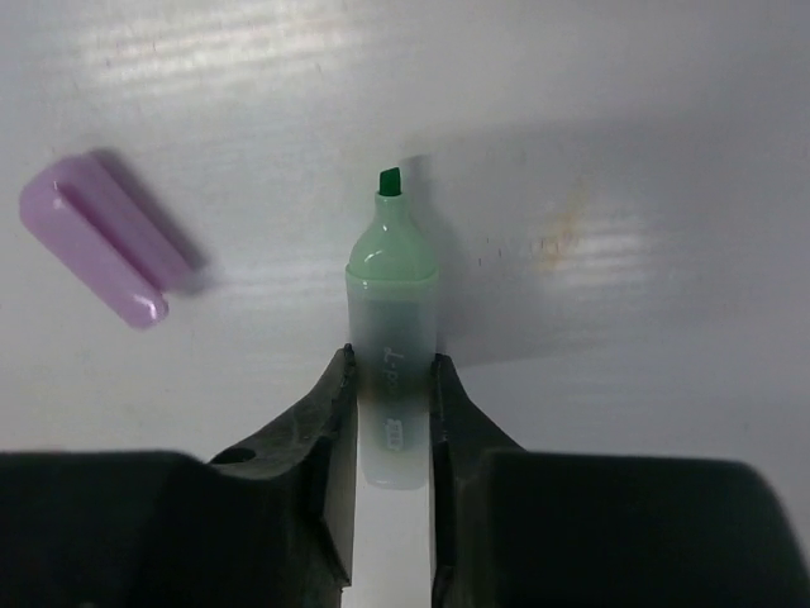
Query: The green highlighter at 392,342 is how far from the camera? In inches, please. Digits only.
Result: 5.2
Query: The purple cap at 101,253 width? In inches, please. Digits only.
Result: 1.0
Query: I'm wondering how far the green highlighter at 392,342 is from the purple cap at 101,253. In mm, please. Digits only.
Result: 77
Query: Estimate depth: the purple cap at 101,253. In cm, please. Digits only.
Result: 12.4
